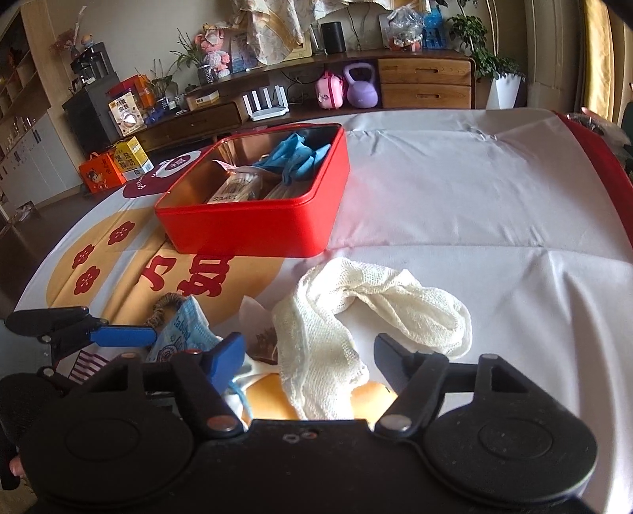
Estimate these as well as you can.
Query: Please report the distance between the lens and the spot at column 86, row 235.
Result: About 44.0 centimeters from the camera.
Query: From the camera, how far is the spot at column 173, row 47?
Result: Looks like 151.0 centimeters.
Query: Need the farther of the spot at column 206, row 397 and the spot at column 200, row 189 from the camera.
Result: The spot at column 200, row 189 is the more distant one.
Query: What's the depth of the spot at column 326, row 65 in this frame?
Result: Close to 141.7 centimeters.
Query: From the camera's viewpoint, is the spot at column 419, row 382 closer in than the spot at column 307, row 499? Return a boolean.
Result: false
